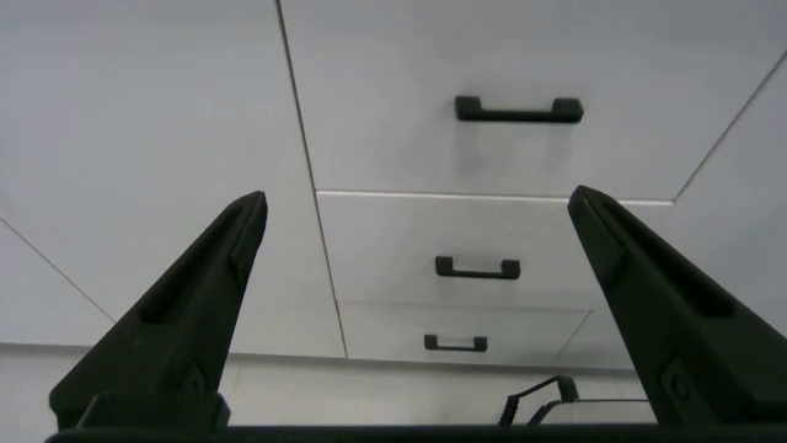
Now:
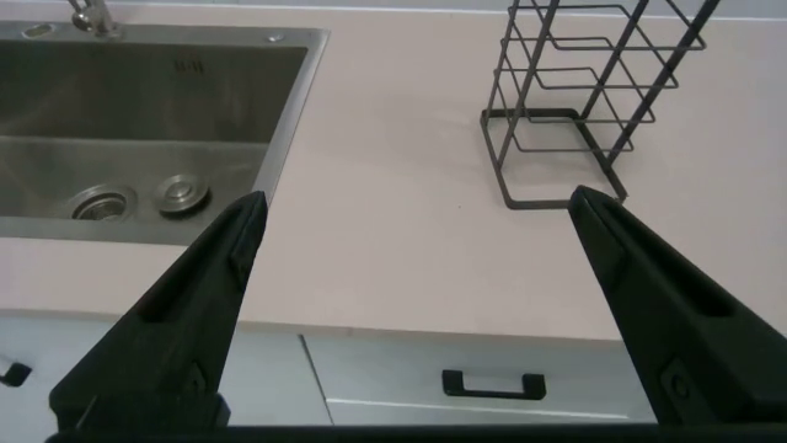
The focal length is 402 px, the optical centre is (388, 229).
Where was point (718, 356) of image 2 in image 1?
on the gripper
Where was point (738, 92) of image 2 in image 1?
out of view
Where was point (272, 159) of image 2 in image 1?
out of view
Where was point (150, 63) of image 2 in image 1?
out of view
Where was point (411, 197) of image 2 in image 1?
out of view
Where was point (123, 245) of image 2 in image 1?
out of view
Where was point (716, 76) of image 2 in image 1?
out of view
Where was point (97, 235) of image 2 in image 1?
out of view
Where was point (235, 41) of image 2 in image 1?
out of view
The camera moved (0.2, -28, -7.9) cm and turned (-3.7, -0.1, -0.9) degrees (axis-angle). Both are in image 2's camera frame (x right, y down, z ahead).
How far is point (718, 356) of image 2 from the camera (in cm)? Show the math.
Same point in image 1: it moves with the camera, so can't triangulate
Depth ≈ 6.9 cm
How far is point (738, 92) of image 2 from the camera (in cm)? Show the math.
Same point in image 1: out of view, so can't triangulate
Depth ≈ 47.2 cm
